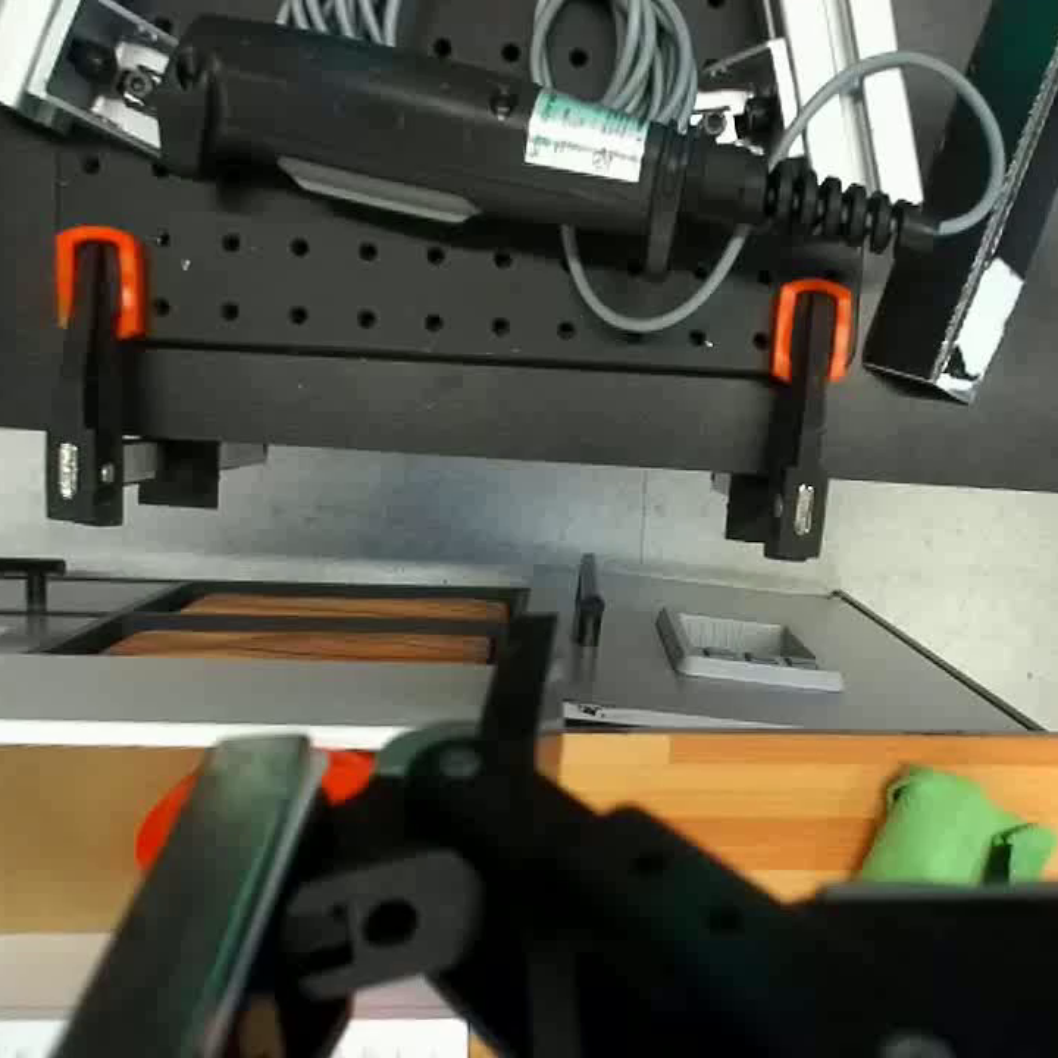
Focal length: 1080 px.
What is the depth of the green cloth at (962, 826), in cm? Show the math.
True span ≈ 9.5 cm
Opposite edges: (882, 824), (1047, 830)
Span in pixels = √((1047 − 882)² + (830 − 824)²) = 165 px
Distance from the camera = focal length × true span / span in pixels = 1080 × 9.5 / 165 = 62.2 cm
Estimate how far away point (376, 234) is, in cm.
42.5
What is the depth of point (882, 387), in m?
0.456
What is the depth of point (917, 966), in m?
0.084
